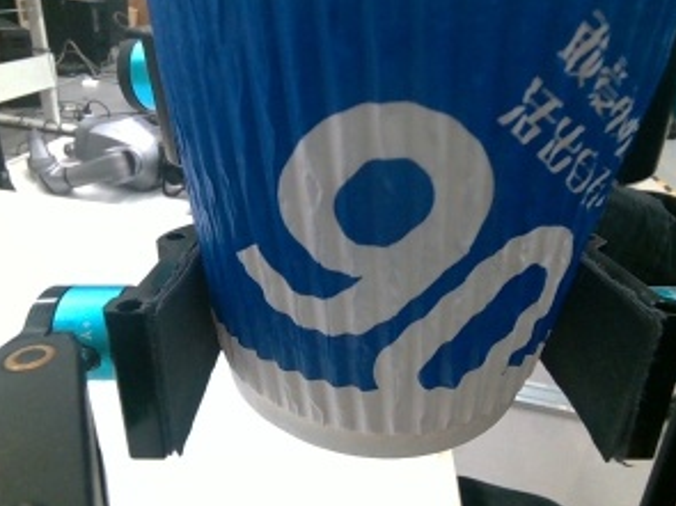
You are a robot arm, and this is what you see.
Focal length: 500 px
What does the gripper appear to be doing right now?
Holding a paper cup
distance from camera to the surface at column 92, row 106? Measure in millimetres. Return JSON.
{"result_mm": 2799}
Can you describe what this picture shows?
A blue and white ribbed cup with white Chinese characters sits between two black gripper jaws, above a white surface with some equipment in the background.
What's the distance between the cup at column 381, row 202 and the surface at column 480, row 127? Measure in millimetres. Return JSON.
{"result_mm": 13}
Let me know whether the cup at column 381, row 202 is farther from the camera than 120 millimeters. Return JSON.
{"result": false}
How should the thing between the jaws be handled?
Grip it gently by its sides and keep it upright, since too much squeezing could crush it.
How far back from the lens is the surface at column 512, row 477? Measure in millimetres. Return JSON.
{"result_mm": 1113}
